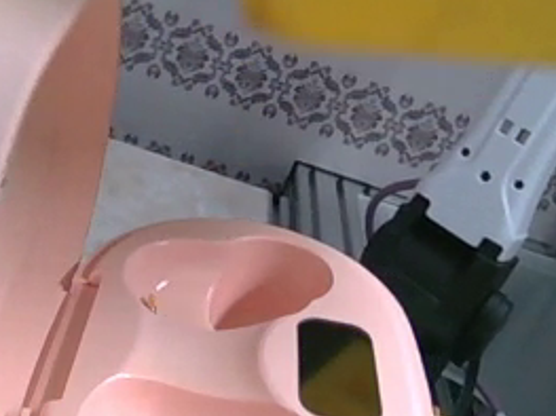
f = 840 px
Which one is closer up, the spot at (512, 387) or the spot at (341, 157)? The spot at (512, 387)
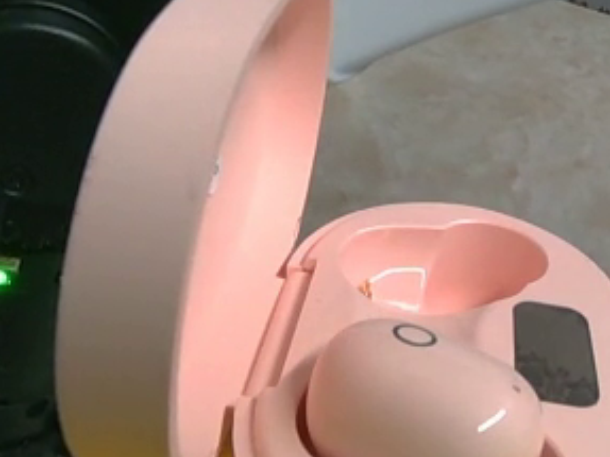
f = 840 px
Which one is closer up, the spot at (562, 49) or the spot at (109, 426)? The spot at (109, 426)
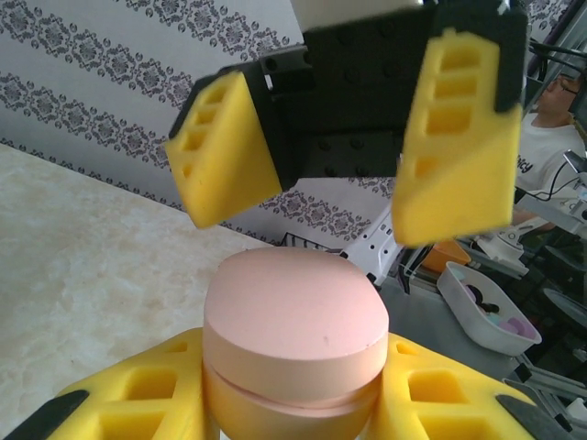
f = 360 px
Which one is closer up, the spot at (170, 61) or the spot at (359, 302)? The spot at (359, 302)
